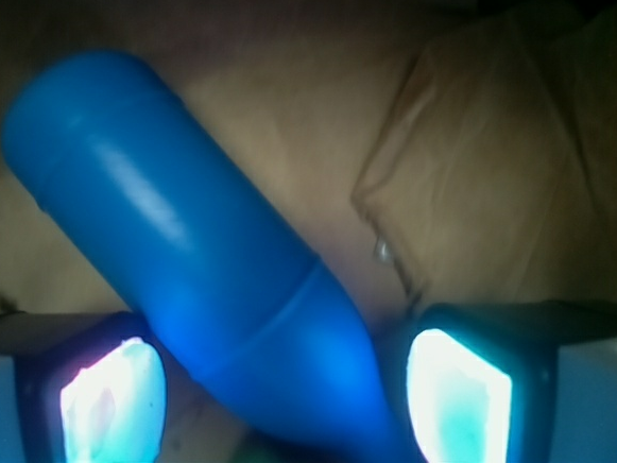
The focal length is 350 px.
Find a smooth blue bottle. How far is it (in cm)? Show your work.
Pixel: (206, 273)
Edges: (145, 317), (270, 206)
Size in the image = √((270 - 145)² + (317 - 206)²) = 167 px
Real size ≈ 3.4 cm
Distance = focal length · real size / size in the image = 350 · 3.4 / 167 = 7.1 cm
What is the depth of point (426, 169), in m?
0.087
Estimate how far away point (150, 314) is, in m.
0.070
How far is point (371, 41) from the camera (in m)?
0.086
